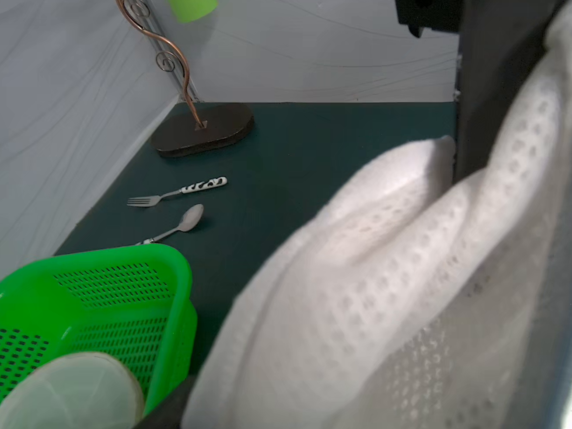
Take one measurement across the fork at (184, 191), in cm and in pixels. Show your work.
Actual size ≈ 19.0 cm
Edges: (127, 205), (227, 181)
Size in the image = √((227 - 127)² + (205 - 181)²) = 103 px
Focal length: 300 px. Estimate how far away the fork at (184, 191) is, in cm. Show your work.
Depth = focal length · actual size / size in the image = 300 · 19.0 / 103 = 55.3 cm
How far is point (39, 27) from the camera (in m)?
0.477
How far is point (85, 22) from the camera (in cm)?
54.1
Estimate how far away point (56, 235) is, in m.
0.528
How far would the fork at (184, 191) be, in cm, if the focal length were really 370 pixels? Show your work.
Depth = focal length · actual size / size in the image = 370 · 19.0 / 103 = 68.3 cm
